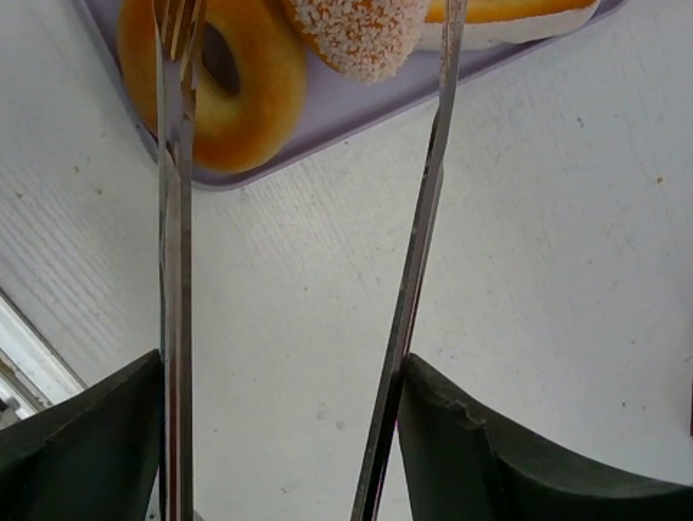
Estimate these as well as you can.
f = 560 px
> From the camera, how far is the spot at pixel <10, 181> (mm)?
268 millimeters.
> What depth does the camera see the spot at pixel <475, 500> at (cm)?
8.0 centimeters.
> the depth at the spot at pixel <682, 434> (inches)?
18.9 inches.
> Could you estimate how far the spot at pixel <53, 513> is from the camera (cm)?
7.6 centimeters.
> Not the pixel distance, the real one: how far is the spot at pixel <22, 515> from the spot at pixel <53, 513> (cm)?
0.9 centimeters.
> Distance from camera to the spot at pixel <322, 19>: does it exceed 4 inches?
Yes.
